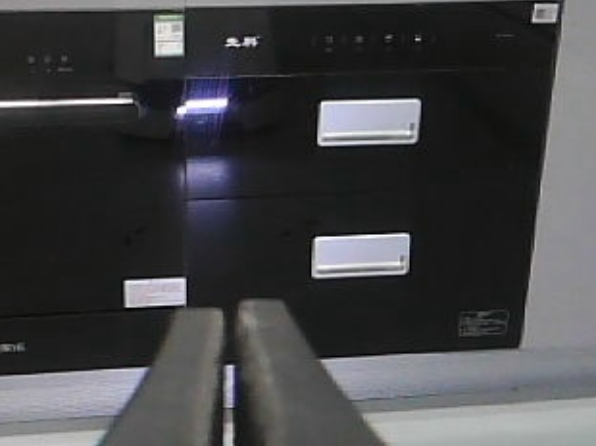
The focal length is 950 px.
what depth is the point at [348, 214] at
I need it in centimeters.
It's about 157.9 centimeters away.
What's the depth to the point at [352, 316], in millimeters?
The point at [352, 316] sits about 1666 millimeters away.
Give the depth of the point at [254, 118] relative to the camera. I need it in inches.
About 58.0 inches from the camera.
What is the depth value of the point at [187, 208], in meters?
Roughly 1.517 meters.
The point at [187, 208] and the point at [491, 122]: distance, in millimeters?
They're about 507 millimeters apart.
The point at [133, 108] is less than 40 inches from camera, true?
No
